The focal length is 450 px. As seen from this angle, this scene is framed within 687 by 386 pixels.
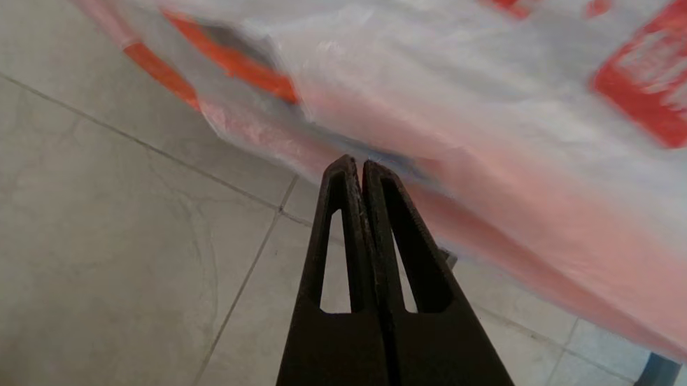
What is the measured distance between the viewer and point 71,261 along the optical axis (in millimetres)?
378

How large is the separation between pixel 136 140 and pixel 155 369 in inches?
7.94

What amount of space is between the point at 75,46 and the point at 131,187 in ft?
0.419

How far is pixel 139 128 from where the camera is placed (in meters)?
0.381

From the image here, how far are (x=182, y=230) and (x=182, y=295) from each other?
0.189 ft

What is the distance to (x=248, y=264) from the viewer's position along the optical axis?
1.304 feet

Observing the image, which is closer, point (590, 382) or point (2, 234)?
point (2, 234)

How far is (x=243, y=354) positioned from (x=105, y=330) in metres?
0.121

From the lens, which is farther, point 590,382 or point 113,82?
point 590,382

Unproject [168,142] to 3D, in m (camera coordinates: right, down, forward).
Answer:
(-0.153, -0.044, 0.384)

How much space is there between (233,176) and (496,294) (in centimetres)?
26.6

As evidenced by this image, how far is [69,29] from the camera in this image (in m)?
0.369

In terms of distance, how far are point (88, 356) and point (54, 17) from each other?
11.52 inches

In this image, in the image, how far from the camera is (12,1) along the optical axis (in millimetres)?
363

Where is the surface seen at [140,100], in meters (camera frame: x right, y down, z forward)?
(-0.175, -0.080, 0.380)

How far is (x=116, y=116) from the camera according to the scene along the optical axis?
37.8 cm

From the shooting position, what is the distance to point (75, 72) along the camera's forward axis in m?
0.372

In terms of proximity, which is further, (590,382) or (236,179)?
(590,382)

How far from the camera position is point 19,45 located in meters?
0.365

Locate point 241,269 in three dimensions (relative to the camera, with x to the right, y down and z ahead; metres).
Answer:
(-0.091, 0.068, 0.397)

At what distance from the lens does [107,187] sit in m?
0.379
